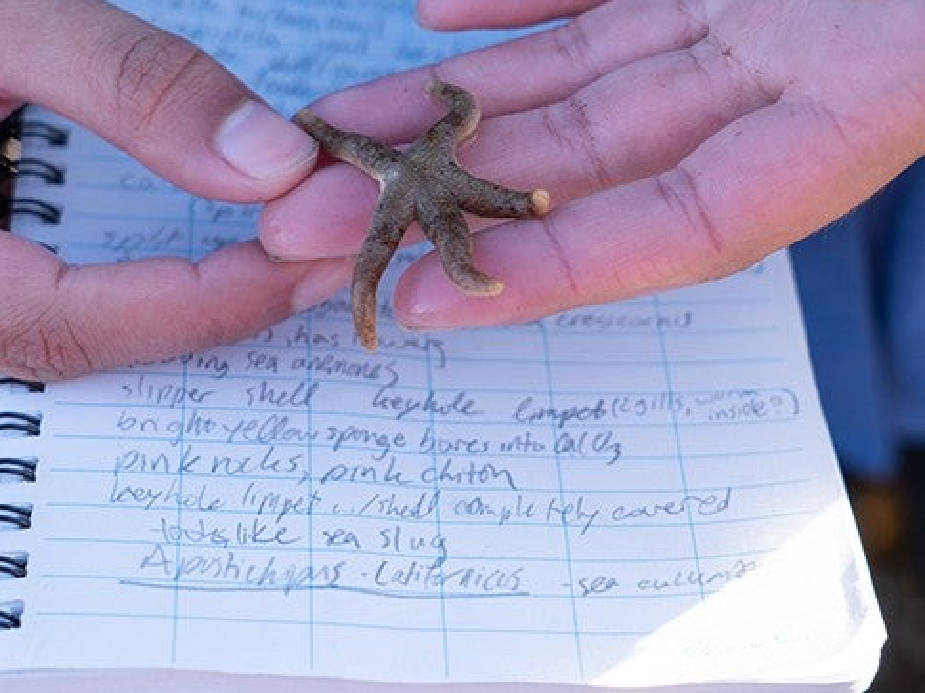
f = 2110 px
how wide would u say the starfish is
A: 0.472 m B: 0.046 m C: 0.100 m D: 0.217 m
B
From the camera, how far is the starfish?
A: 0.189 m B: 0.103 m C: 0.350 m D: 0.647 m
C
